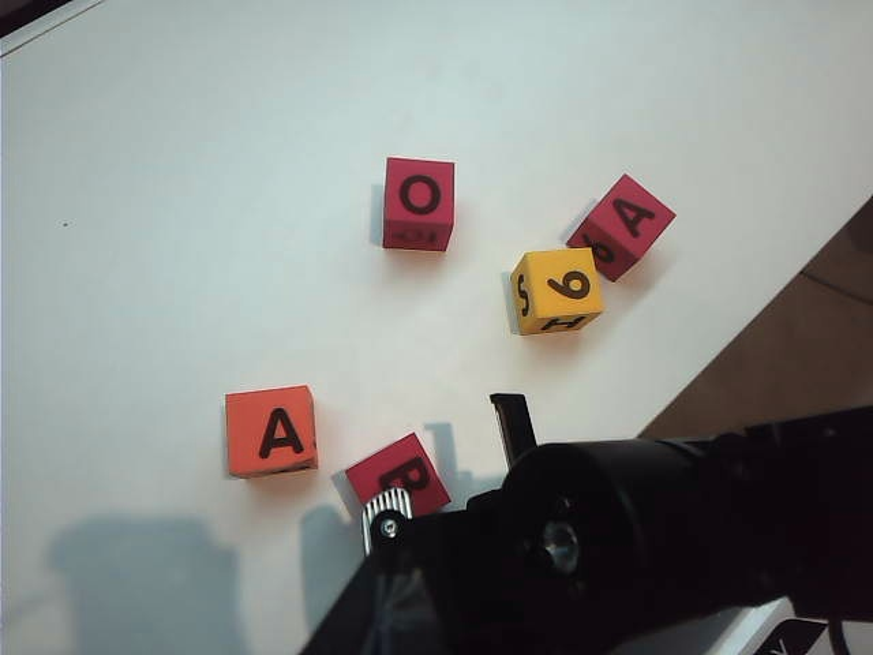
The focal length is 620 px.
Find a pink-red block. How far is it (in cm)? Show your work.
Location: (419, 184)
Edge pixels: (417, 248), (421, 159)
Size in pixels = √((421 − 417)² + (248 − 159)²) = 89 px
True size ≈ 6.6 cm
Distance from the camera = focal length × true size ÷ size in pixels = 620 × 6.6 ÷ 89 = 46.0 cm
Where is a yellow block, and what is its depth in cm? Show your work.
Location: (555, 283)
Edge pixels: (512, 295), (599, 286)
Size in pixels = √((599 − 512)² + (295 − 286)²) = 87 px
True size ≈ 6.6 cm
Distance from the camera = focal length × true size ÷ size in pixels = 620 × 6.6 ÷ 87 = 47.0 cm
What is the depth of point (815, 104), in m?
0.579
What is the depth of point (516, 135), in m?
0.531
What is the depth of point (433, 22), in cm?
55.2
